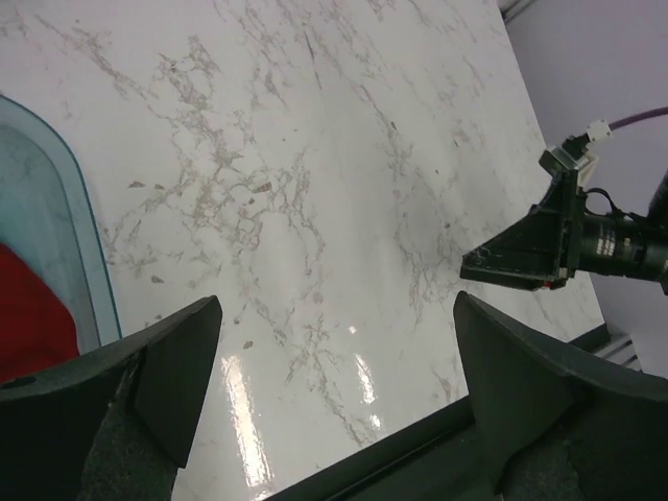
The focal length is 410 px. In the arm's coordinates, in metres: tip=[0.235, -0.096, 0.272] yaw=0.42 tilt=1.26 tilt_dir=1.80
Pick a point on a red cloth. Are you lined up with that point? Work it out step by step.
Red cloth: at (38, 331)
Going straight down, the gripper lands at: (189, 355)
Offset right in the picture ≈ -0.111 m
Offset up in the picture ≈ 0.009 m
Picture right, in the arm's axes = (cos(yaw), sin(yaw)) = (cos(0.42), sin(0.42)) = (0.913, 0.408)
Picture up, in the arm's axes = (-sin(yaw), cos(yaw)) = (-0.408, 0.913)
Move = offset right * picture right + offset up * picture up = -0.111 * (0.913, 0.408) + 0.009 * (-0.408, 0.913) = (-0.105, -0.037) m
Goal = tip + move = (0.235, -0.096) + (-0.105, -0.037) = (0.130, -0.133) m
Distance to move = sqrt((-0.105)^2 + (-0.037)^2) = 0.111 m
Lined up (within 0.02 m)? 0.111 >= 0.02, so no
